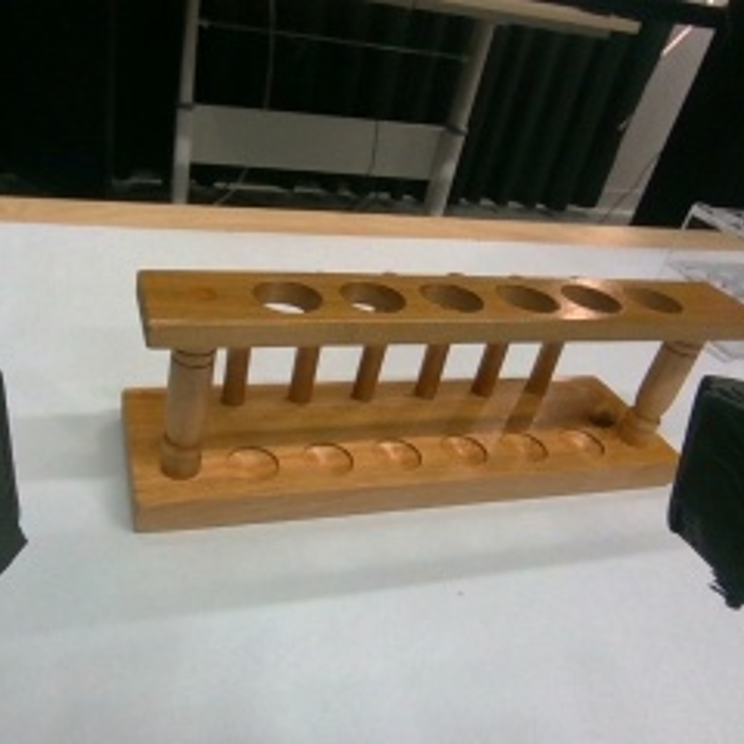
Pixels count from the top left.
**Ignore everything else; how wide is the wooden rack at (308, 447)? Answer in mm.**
90

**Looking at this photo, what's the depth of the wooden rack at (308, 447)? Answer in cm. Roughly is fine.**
27

